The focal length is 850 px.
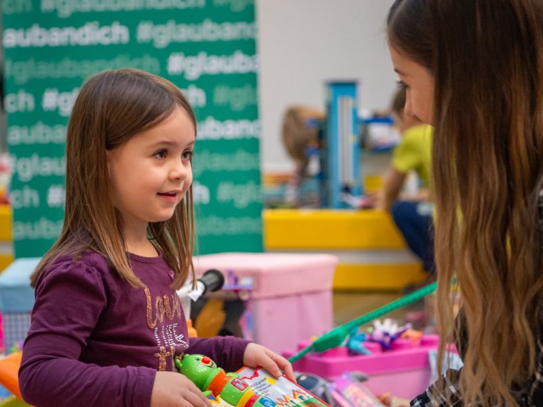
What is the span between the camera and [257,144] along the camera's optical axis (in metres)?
3.12

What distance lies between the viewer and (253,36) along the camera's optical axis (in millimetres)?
3062

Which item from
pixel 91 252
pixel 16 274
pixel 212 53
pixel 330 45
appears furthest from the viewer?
pixel 330 45

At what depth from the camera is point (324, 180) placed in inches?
184

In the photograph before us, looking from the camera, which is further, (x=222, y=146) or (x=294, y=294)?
(x=222, y=146)

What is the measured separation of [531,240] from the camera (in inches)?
45.8

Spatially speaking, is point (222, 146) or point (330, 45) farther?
point (330, 45)

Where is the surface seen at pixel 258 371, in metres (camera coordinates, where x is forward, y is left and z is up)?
(1.48, 0.02, -0.29)

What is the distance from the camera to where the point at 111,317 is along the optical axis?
1.36m

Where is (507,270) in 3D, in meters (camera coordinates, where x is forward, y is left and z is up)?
(1.20, -0.33, -0.09)

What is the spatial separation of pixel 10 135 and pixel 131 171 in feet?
6.31

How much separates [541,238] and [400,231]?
2.99 meters

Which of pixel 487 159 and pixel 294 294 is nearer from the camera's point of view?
pixel 487 159

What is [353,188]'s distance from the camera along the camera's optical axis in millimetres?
4716

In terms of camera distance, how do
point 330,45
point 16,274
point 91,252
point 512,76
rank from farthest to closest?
point 330,45 > point 16,274 > point 91,252 > point 512,76

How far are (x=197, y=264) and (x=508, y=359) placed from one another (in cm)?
140

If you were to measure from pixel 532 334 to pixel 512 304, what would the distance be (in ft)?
0.16

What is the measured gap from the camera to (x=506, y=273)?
1203mm

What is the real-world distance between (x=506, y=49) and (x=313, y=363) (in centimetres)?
127

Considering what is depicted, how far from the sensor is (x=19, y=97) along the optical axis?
125 inches

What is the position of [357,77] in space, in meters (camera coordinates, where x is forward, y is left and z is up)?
(6.98, -0.70, 1.03)

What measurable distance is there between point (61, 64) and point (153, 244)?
1766mm

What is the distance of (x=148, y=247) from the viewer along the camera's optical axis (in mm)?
1534
